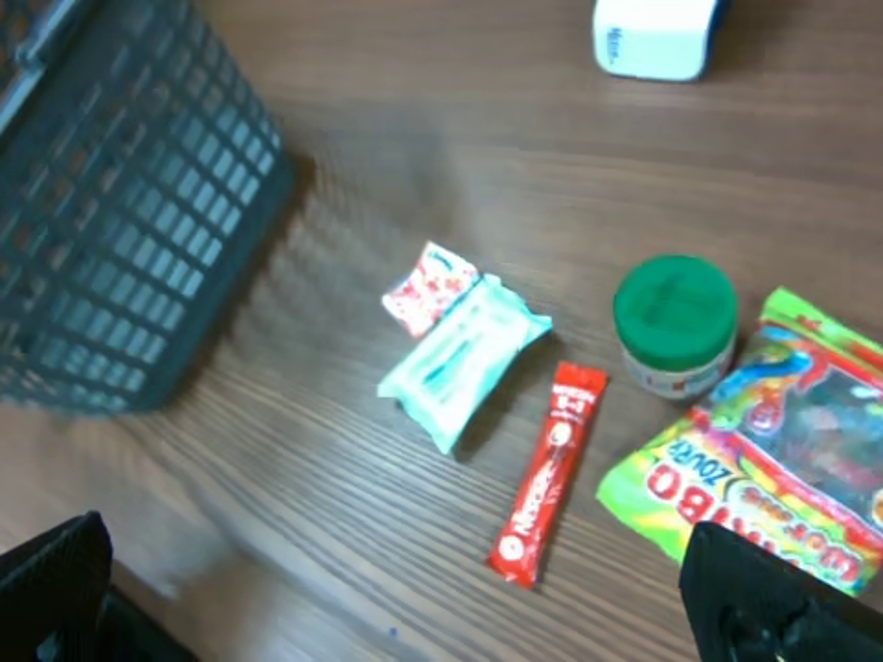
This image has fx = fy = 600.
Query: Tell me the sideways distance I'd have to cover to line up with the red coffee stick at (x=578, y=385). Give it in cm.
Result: Just about 12.8 centimetres to the right.
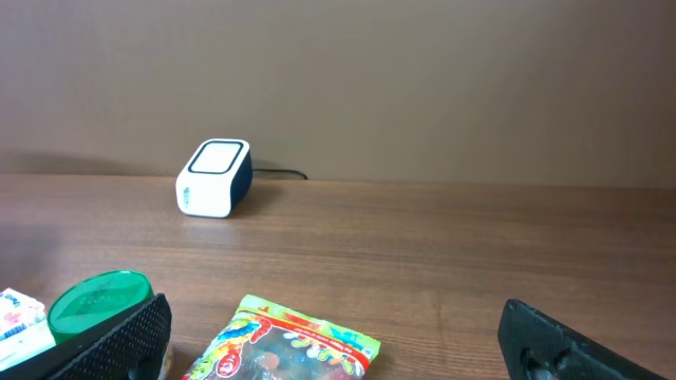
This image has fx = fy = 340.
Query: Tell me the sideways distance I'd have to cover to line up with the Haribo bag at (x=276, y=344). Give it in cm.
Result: Just about 4.6 centimetres to the left.
